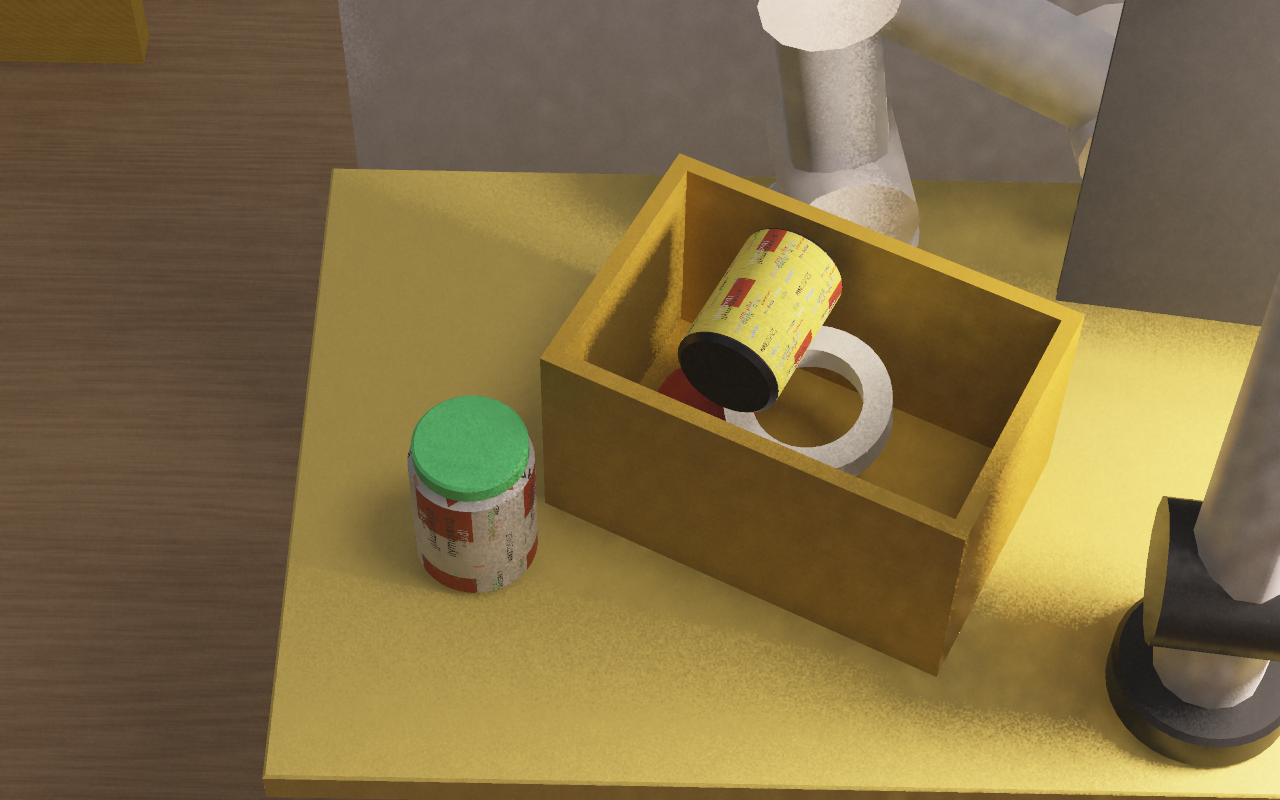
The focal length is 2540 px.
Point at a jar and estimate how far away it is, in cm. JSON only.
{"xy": [473, 494], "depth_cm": 164.7}
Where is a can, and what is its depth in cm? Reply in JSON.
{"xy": [760, 320], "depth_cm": 166.4}
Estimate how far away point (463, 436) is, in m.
1.668
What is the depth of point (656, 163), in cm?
223.0
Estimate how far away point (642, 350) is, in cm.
182.2
